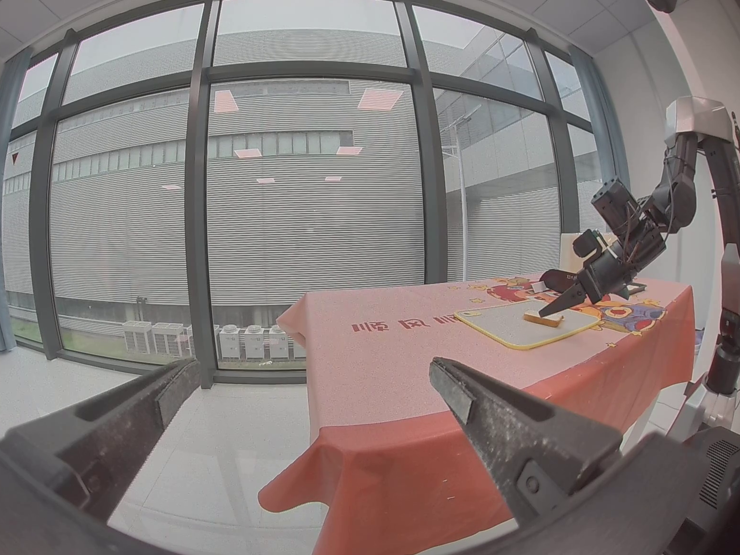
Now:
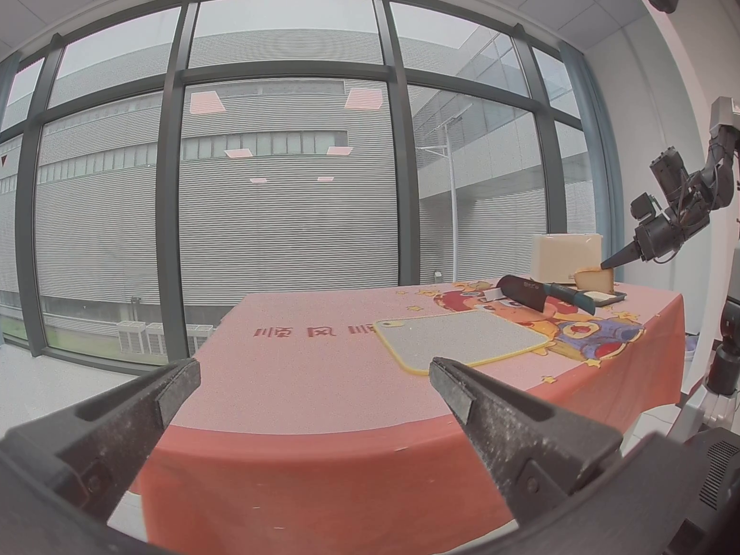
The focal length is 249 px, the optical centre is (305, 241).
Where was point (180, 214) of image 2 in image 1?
[207, 213]
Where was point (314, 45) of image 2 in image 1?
[340, 47]
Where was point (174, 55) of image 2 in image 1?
[200, 53]
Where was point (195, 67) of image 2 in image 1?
[220, 65]
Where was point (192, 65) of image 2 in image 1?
[216, 62]
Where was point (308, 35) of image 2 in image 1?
[334, 36]
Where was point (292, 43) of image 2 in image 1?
[318, 43]
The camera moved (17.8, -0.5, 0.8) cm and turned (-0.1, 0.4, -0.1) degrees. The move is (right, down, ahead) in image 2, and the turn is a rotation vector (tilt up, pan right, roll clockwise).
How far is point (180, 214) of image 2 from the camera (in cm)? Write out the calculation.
Same point in image 1: (207, 213)
Lens distortion: too large to triangulate
Depth ≈ 150.5 cm
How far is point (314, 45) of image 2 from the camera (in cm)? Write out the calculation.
Same point in image 1: (340, 47)
Lens distortion: too large to triangulate
Depth ≈ 148.8 cm
